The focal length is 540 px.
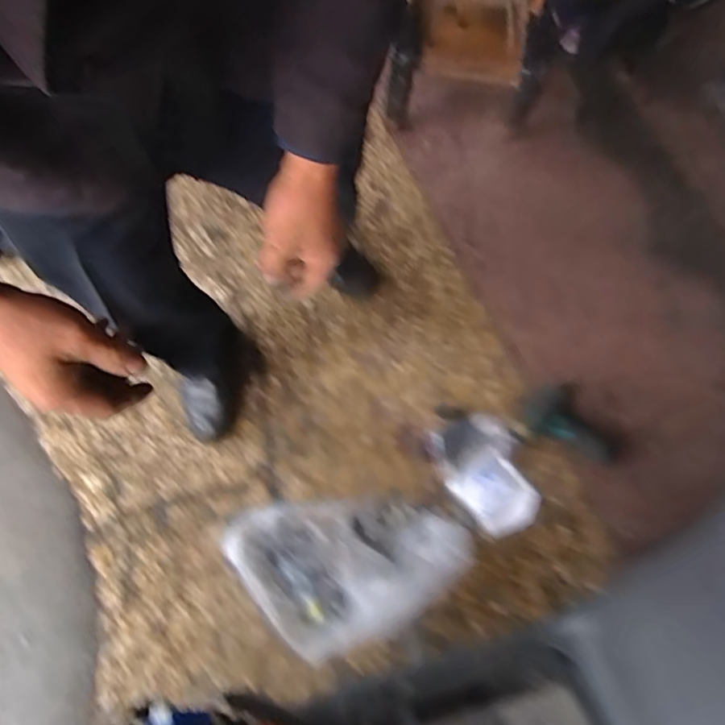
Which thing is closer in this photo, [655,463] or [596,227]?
[655,463]

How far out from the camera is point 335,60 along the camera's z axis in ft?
1.206

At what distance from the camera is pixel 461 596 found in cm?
107.1

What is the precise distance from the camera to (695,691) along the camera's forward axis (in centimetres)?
66.4

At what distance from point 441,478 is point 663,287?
29.08 inches

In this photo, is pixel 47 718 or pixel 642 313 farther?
pixel 642 313

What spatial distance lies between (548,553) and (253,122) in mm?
998

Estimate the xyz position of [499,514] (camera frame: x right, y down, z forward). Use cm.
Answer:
(28.3, 31.3, 110.2)

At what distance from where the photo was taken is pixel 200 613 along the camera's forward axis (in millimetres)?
1049

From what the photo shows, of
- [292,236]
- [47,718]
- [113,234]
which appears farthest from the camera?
[47,718]

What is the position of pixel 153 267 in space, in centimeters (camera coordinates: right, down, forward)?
(-28.3, -12.8, 72.5)

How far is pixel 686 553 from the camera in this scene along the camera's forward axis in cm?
69.4

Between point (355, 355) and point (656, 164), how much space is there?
101.0 centimetres

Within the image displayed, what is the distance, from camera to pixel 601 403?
45.82 inches

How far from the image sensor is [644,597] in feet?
2.411

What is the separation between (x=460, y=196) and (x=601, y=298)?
42.7cm

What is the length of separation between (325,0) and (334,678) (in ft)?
3.499

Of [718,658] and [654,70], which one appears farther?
[654,70]

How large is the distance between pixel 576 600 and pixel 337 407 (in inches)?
24.72

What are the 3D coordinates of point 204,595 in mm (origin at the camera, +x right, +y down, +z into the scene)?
(-313, 461, 1058)

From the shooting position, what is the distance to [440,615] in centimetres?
105.2

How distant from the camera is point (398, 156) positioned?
1.363 metres

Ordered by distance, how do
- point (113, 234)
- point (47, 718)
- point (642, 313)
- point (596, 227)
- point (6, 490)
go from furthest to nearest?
point (596, 227) > point (642, 313) > point (6, 490) > point (47, 718) > point (113, 234)
